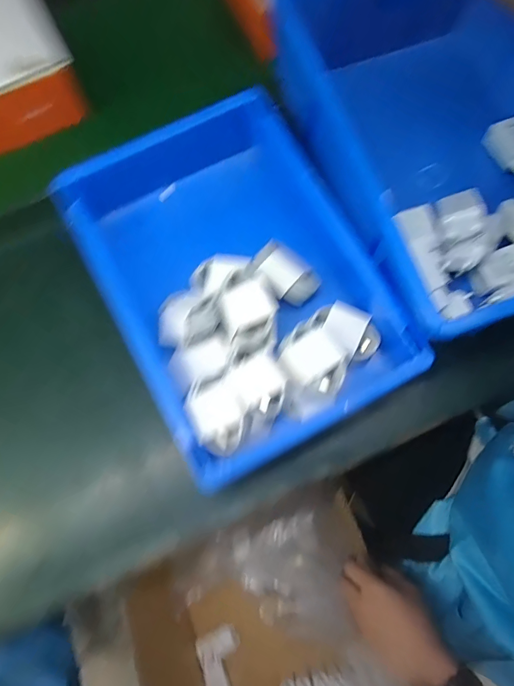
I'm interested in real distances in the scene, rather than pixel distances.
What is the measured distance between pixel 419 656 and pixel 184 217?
0.502 m

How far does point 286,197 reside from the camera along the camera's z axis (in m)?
0.417

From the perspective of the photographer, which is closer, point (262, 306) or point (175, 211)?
point (262, 306)

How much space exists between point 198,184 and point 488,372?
1.152ft

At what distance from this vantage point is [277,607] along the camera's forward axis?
0.633 meters

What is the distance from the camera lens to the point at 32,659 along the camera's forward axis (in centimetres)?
45.6

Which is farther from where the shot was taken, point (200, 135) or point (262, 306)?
point (200, 135)

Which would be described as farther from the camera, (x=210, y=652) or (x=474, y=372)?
(x=210, y=652)

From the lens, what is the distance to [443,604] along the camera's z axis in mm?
406

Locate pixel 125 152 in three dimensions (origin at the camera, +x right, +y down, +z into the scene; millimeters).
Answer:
(-119, -171, 388)

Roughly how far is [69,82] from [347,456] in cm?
46.8

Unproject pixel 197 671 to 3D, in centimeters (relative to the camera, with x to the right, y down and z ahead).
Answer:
(-9.9, 55.0, 61.1)

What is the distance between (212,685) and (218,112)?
0.807 meters

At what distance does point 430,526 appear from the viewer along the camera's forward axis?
43.6 centimetres

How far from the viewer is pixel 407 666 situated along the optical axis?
347 mm

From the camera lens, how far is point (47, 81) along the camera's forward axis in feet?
1.404

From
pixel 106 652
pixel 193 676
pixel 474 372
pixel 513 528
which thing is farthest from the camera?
pixel 106 652

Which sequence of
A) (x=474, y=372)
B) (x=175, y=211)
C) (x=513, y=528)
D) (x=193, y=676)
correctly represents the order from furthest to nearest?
(x=193, y=676), (x=175, y=211), (x=474, y=372), (x=513, y=528)

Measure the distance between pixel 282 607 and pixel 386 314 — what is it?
0.559m

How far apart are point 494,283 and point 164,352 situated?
0.314m

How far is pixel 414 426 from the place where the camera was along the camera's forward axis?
36.4 centimetres

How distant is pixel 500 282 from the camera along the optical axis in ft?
1.244

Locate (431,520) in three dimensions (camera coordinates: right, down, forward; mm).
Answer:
(204, 209, 439)
